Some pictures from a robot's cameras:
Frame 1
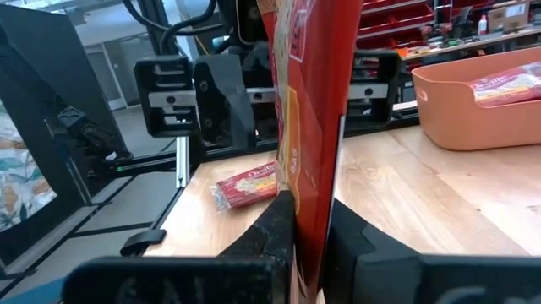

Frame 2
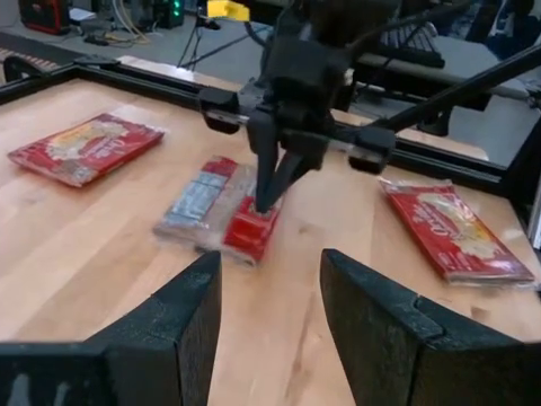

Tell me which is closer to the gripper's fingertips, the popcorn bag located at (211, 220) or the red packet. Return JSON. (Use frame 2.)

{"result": "popcorn bag"}

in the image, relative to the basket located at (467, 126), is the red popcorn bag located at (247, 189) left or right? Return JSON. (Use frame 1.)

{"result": "left"}

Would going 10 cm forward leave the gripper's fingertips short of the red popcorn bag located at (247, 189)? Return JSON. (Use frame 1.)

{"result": true}

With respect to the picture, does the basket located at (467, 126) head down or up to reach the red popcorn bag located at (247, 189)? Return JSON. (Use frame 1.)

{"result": "down"}

